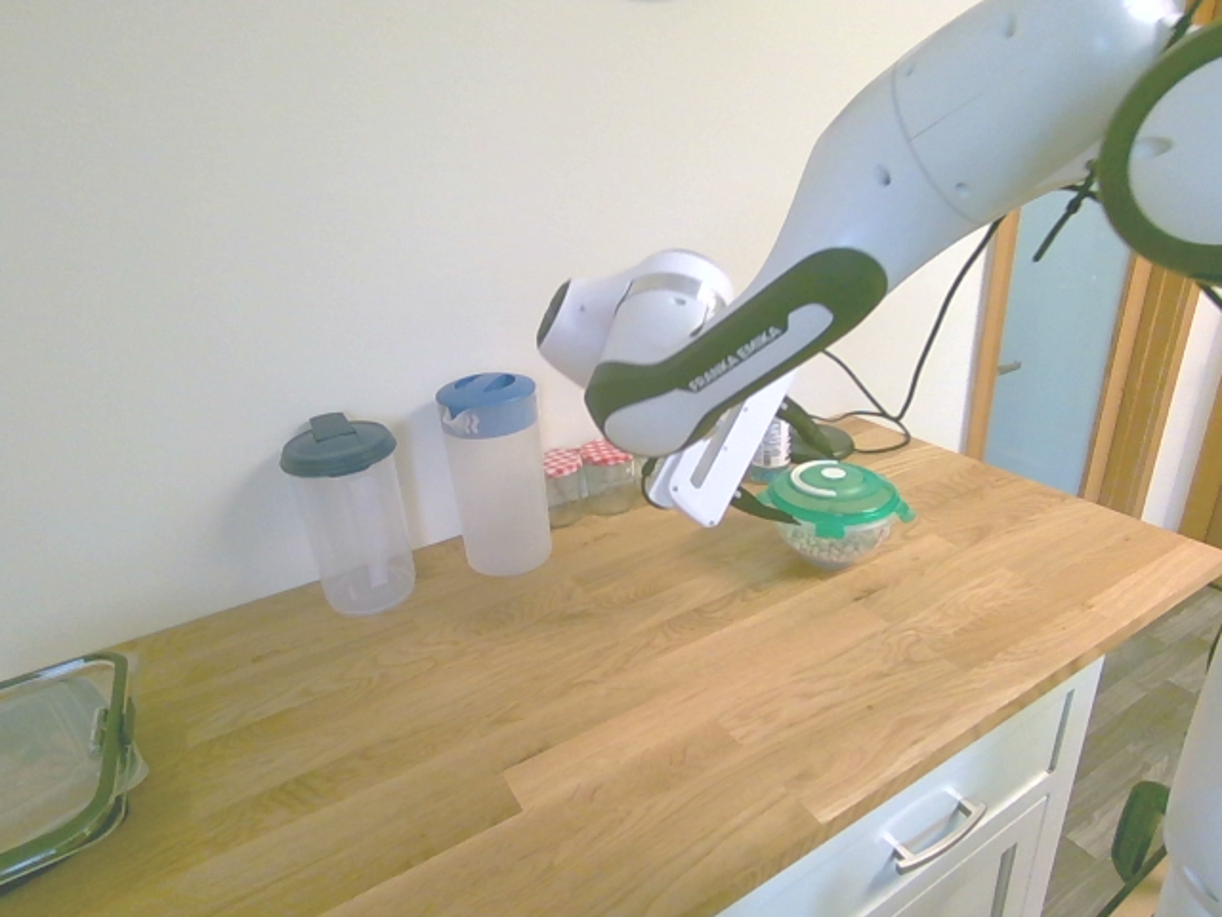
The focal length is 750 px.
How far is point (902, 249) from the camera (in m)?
0.442
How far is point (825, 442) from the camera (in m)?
0.805
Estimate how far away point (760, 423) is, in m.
0.762
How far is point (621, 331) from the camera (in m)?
0.594
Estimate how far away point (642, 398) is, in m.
0.552
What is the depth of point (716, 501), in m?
0.756
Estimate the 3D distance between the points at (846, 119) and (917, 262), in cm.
9.4
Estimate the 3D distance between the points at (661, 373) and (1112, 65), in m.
0.297
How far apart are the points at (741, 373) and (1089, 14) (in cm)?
25.8
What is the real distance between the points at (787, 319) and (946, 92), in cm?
14.5
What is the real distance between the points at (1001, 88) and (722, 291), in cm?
26.3
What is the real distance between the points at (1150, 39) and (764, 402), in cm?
44.6
